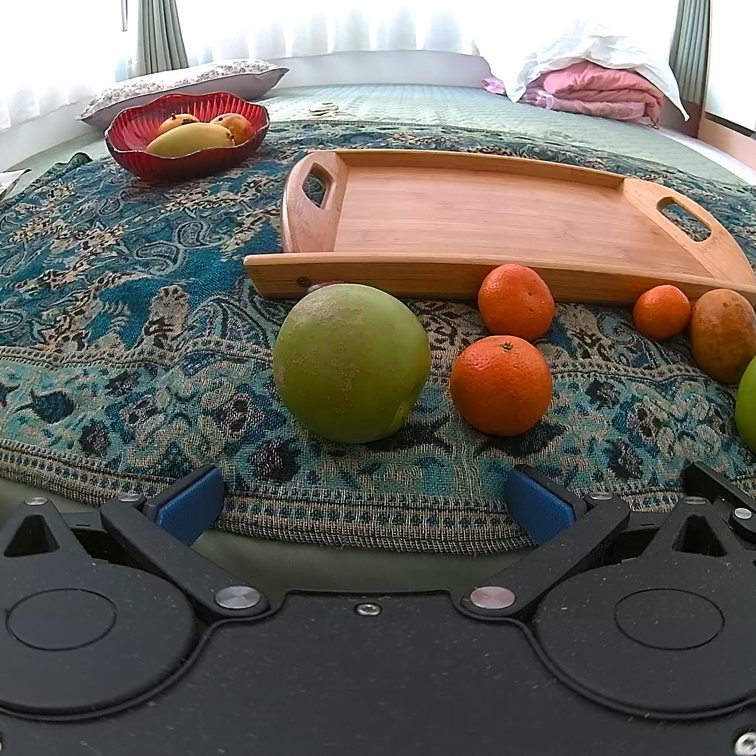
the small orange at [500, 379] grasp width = 4.0 centimetres.
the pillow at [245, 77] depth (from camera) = 110.9 centimetres.
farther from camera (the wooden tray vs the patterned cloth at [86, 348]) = The wooden tray.
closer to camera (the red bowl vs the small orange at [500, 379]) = The small orange.
